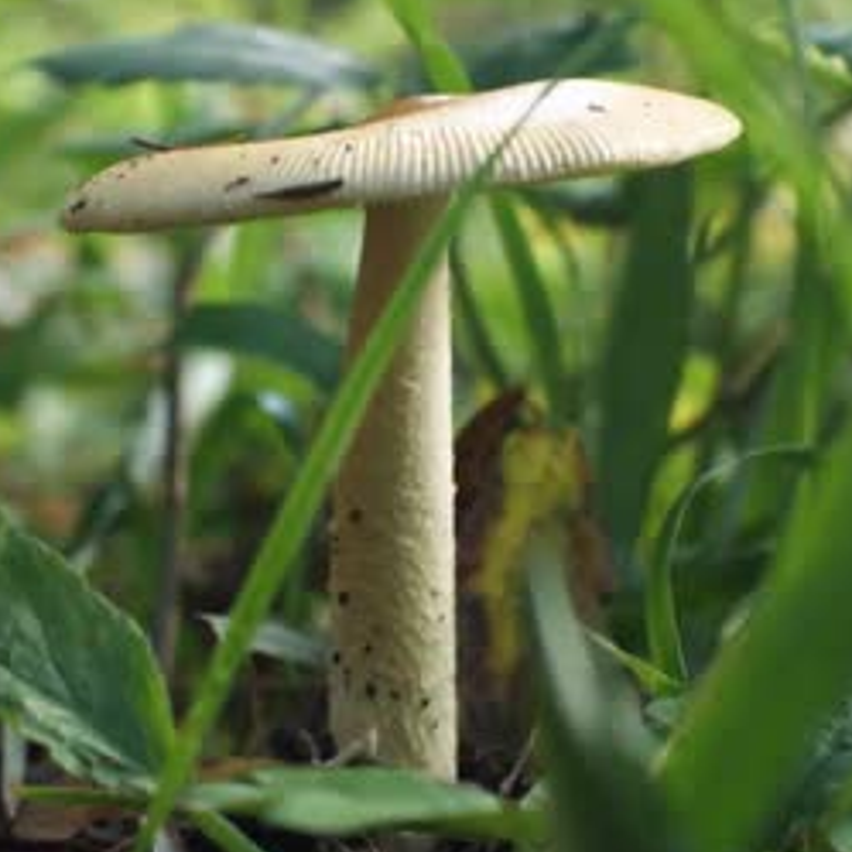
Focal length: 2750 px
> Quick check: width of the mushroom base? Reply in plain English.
My estimate is 14 millimeters.
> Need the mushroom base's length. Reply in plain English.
About 71 millimeters, I think.
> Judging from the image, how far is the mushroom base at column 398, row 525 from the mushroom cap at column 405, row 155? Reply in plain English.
Just about 63 millimeters.
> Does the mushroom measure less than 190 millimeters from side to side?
yes
